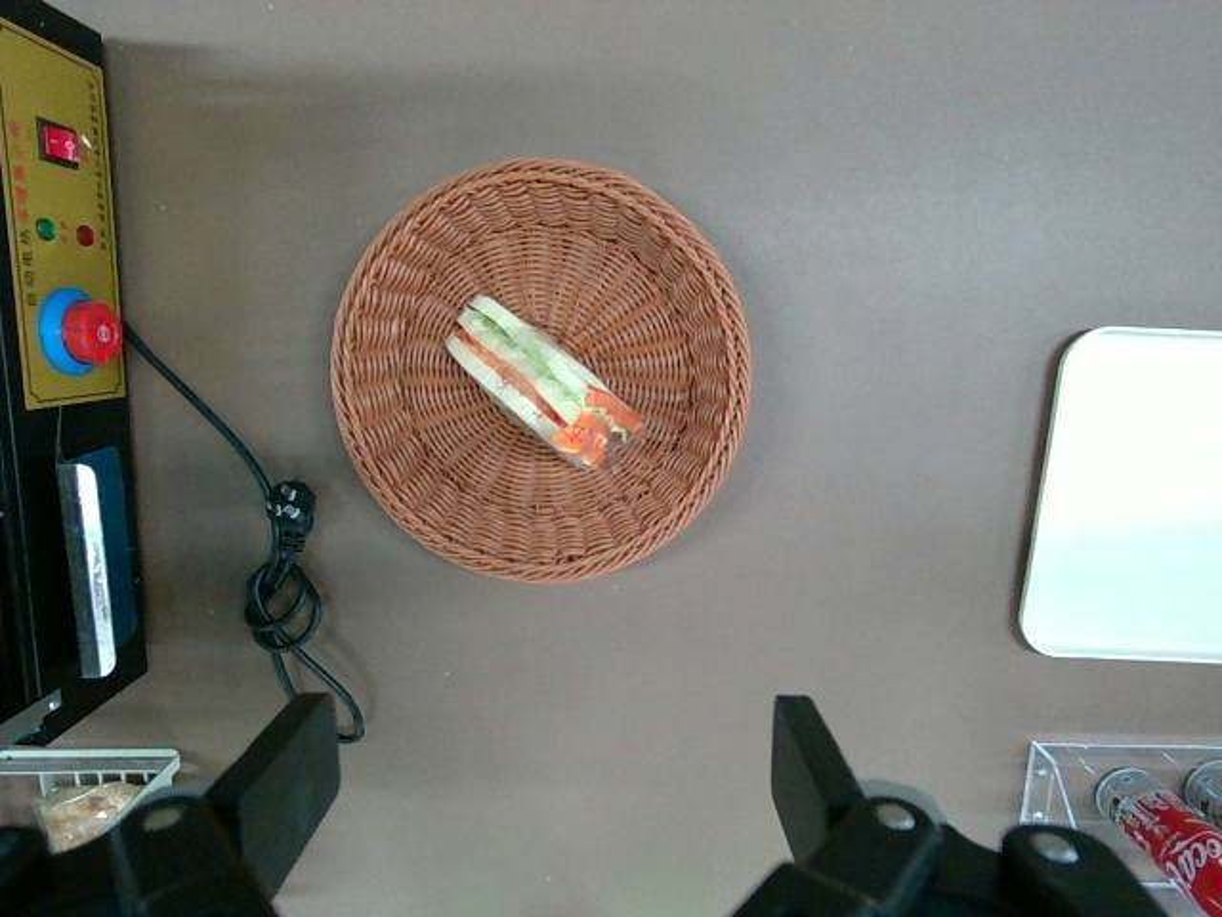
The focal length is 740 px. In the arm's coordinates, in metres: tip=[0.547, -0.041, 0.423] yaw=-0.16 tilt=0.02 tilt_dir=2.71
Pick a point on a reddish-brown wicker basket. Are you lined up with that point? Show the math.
Reddish-brown wicker basket: pixel (569, 243)
Where the gripper would land: (607, 451)
Error right in the image ≈ -0.026 m
Error up in the image ≈ 0.153 m
Image right, in the arm's axes = (cos(yaw), sin(yaw)) = (cos(-0.16), sin(-0.16)) = (0.987, -0.159)
Image up, in the arm's axes = (-sin(yaw), cos(yaw)) = (0.159, 0.987)
Move = error right × image right + error up × image up = -0.026 × (0.987, -0.159) + 0.153 × (0.159, 0.987) = (-0.001, 0.155) m
Target = tip + move = (0.547, -0.041) + (-0.001, 0.155) = (0.546, 0.114) m
Distance to move = √((-0.001)² + 0.155²) = 0.155 m
Lined up (within 0.02 m)? 0.155 ≥ 0.02, so no
